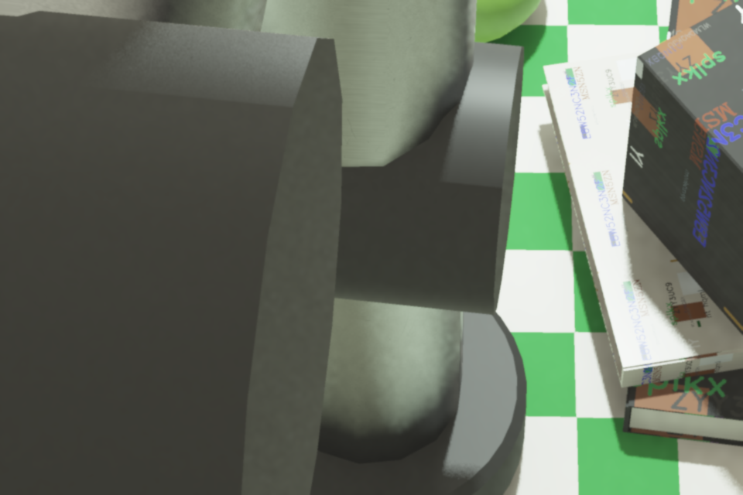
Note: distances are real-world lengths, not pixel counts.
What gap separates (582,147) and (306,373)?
27.24 inches

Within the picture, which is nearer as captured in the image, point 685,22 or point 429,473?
point 429,473

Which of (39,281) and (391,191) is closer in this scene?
(39,281)

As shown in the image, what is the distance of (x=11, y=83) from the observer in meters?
0.338

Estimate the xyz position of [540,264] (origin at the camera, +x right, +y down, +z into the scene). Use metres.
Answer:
(0.070, 0.007, 1.075)

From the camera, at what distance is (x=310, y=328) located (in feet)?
1.253

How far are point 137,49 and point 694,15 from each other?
31.26 inches

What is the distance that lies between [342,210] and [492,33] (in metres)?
0.285

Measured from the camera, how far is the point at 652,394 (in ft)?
3.332

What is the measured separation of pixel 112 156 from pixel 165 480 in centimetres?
4.2

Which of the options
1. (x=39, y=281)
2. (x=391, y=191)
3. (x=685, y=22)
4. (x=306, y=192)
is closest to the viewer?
(x=39, y=281)

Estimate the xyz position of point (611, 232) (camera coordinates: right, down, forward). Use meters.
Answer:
(0.095, -0.006, 1.041)

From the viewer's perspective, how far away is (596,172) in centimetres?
105.8

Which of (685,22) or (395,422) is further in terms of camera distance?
(685,22)

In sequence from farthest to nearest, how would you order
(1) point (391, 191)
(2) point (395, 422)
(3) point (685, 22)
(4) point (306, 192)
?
1. (3) point (685, 22)
2. (2) point (395, 422)
3. (1) point (391, 191)
4. (4) point (306, 192)

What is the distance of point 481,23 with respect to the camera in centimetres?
109.9

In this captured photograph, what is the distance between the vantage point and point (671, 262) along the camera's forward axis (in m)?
1.033

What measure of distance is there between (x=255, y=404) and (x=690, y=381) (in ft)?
2.311

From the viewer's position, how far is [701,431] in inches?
40.36

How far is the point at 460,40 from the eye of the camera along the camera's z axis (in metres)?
0.823

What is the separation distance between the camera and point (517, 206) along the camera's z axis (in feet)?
3.580

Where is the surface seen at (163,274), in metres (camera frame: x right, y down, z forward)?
(-0.026, 0.003, 0.324)

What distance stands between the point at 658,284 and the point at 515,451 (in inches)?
3.53
